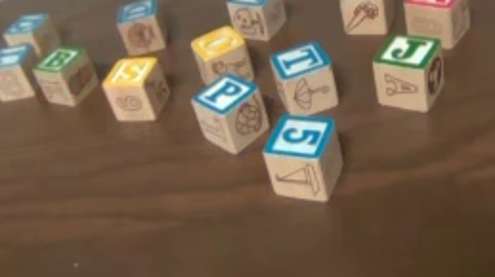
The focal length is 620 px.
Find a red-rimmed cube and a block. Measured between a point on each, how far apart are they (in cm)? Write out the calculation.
Red-rimmed cube: at (436, 4), depth ≈ 37.6 cm
Block: at (301, 148), depth ≈ 30.2 cm
Gap in the image plane ≈ 12.1 cm
Depth gap = 37.6 − 30.2 = 7.4 cm
Straight-line distance = √(gap in the image plane² + depth gap²) = √(12.1² + 7.4²) = 14.2 cm
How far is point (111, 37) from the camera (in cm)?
51.8
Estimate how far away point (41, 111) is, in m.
0.451
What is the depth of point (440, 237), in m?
0.277
